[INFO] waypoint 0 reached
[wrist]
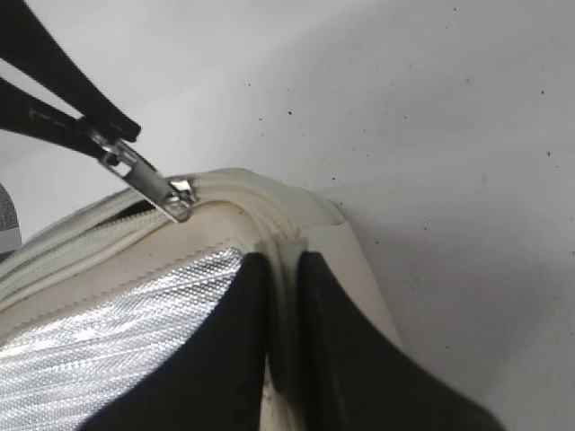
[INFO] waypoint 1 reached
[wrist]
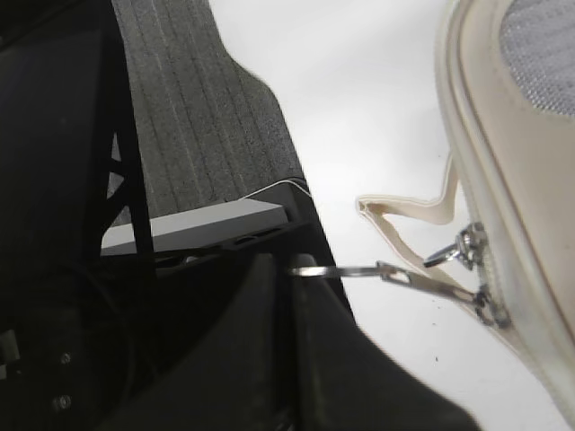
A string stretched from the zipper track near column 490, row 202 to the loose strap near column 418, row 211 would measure 11.8cm.
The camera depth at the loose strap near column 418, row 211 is 25.2cm.
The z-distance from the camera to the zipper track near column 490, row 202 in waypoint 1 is 13.5cm.
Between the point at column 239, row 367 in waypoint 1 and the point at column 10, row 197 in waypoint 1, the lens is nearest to the point at column 239, row 367 in waypoint 1.
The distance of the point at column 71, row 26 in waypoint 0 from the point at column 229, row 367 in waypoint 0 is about 30.4cm.
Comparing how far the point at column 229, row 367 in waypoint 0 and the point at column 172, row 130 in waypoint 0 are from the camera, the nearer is the point at column 229, row 367 in waypoint 0.
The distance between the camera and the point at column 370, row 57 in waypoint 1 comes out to 27.4cm.
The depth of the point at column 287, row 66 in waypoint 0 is 24.9cm.
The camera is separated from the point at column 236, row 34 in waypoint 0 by 25.9cm.
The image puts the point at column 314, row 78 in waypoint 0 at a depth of 24.4cm.
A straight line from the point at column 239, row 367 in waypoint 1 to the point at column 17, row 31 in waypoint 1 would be 44.0cm long.
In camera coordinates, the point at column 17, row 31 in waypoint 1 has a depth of 39.7cm.
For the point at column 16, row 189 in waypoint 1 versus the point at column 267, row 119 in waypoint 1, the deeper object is the point at column 267, row 119 in waypoint 1.
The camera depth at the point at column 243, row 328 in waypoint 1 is 8.3cm.
